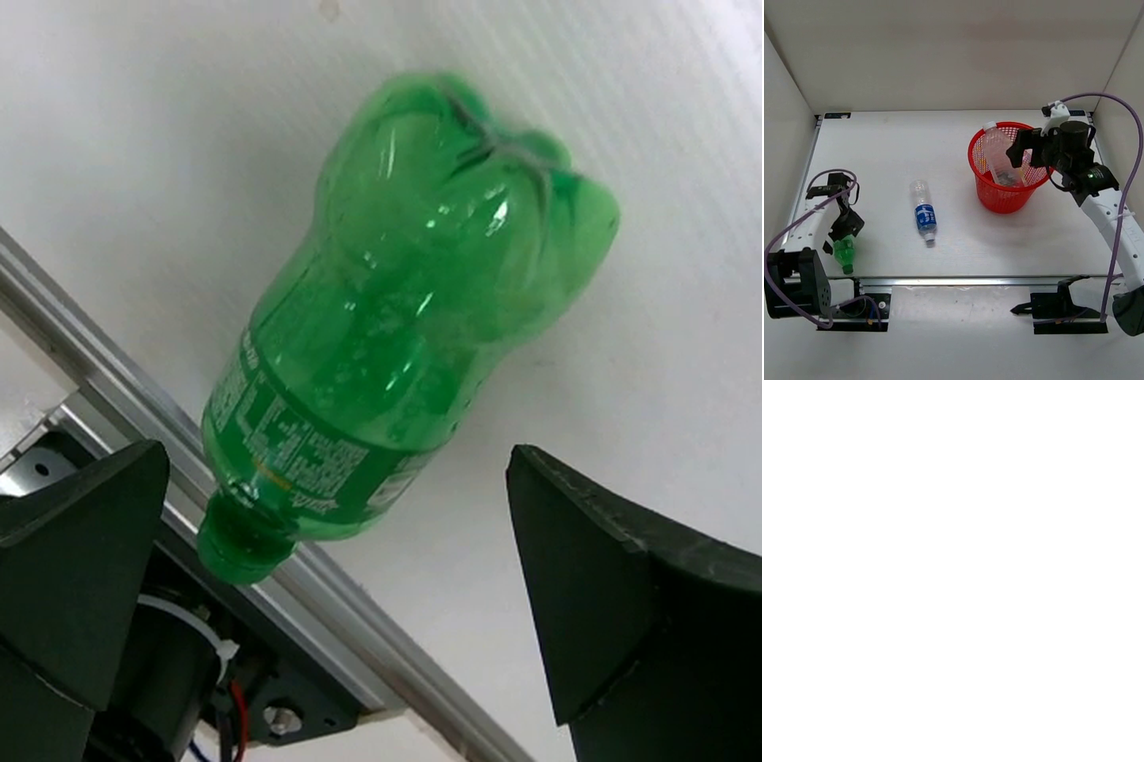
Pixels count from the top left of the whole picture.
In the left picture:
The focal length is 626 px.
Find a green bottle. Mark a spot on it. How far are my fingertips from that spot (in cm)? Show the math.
Where the fingertips would meet: pixel (333, 457), depth ≈ 14.9 cm
Green bottle: pixel (408, 350), depth ≈ 13.0 cm
Ahead = object depth - fingertip depth = 13.0 - 14.9 = -1.9 cm
Right of the fingertips ≈ 1.6 cm
Down from the fingertips ≈ -2.4 cm
Total distance = √(ahead² + right² + down²) = √((-1.9)² + 1.6² + (-2.4)²) = 3.5 cm
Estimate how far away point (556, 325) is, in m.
0.17
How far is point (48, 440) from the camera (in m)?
0.25
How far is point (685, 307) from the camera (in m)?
0.16
